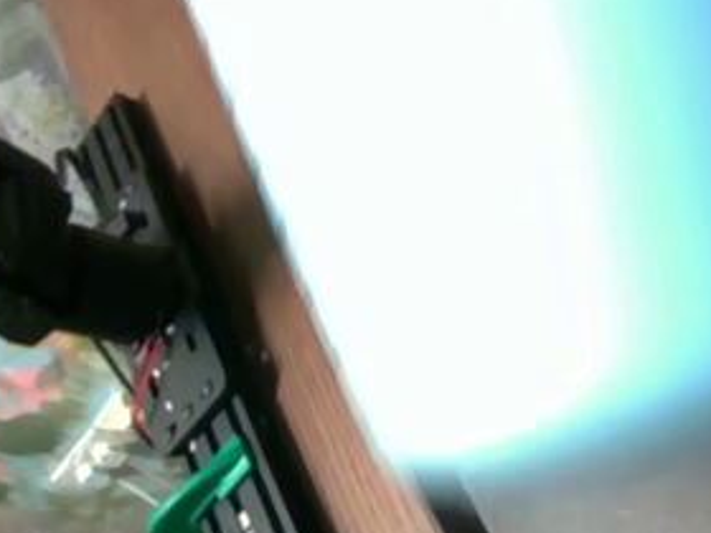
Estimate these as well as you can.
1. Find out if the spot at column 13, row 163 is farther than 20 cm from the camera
Yes.
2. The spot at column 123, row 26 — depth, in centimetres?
About 71.6 cm.
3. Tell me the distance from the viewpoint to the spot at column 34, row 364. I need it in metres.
About 1.357 m.
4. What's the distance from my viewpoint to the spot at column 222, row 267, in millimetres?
About 530 mm.
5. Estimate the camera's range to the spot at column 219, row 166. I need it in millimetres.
About 562 mm.
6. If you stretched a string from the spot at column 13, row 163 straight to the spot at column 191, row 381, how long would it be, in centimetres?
About 14.6 cm.
